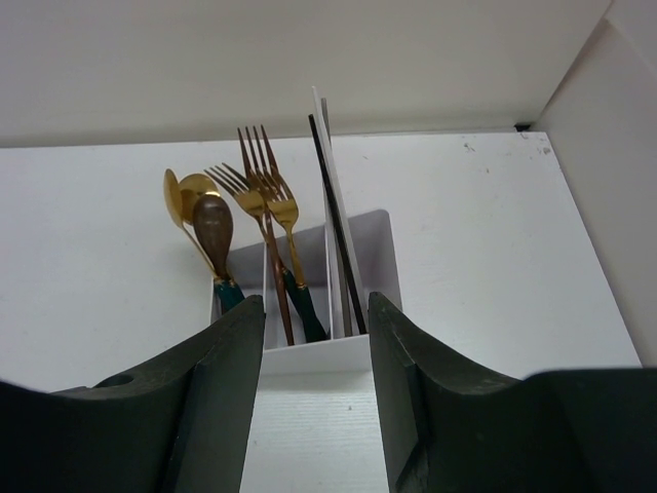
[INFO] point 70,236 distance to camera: 43.8 centimetres
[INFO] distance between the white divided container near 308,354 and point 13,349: 29.3 centimetres
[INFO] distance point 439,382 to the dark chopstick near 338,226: 24.4 centimetres
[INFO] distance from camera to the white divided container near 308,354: 30.5 centimetres
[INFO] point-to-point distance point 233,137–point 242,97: 6.7 centimetres
